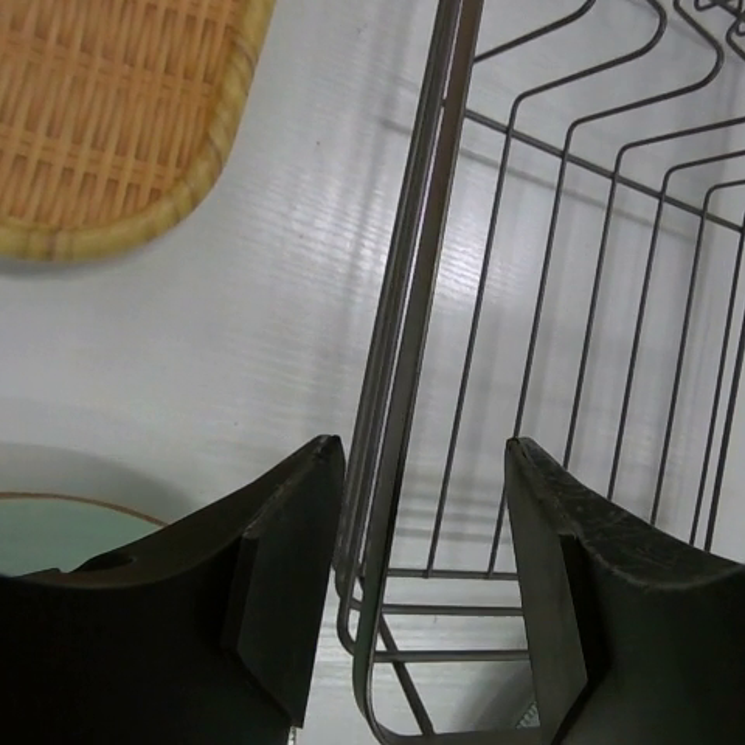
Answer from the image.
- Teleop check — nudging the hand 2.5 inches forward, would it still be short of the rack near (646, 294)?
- yep
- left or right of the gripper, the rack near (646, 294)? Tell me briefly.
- Relative to the end effector, the rack near (646, 294) falls on the right.
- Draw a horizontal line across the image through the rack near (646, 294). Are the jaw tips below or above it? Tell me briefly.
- In the image, the jaw tips are below the rack near (646, 294).
